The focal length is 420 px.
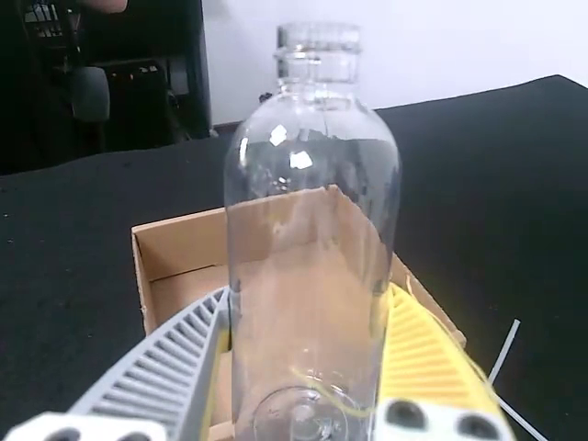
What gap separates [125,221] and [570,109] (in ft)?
1.937

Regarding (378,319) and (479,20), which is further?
(479,20)

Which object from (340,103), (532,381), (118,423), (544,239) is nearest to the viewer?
(118,423)

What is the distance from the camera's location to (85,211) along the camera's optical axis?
15.36 inches

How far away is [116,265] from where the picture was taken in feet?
1.110

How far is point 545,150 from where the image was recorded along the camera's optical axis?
19.27 inches

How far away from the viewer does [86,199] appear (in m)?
0.404

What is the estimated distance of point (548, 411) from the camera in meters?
0.255

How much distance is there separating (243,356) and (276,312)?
0.061 ft

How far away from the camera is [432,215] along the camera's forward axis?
0.395 m

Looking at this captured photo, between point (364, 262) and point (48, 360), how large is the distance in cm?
25.8

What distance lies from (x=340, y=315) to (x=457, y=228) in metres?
0.318

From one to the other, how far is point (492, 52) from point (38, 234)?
81.3 centimetres

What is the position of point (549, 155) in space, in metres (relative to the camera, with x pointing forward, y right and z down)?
(0.481, 0.305, -0.068)

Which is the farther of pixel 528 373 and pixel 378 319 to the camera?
pixel 528 373

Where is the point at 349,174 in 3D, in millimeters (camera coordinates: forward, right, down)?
(93, 15, -9)

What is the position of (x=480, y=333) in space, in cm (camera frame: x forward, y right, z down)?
(29.7, 13.9, 8.4)

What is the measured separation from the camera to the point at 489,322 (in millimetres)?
305

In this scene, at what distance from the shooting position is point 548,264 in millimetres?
351

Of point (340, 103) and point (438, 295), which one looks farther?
point (438, 295)

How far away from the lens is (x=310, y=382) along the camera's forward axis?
10.5 cm

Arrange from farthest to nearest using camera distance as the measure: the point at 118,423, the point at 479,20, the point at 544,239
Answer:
the point at 479,20
the point at 544,239
the point at 118,423
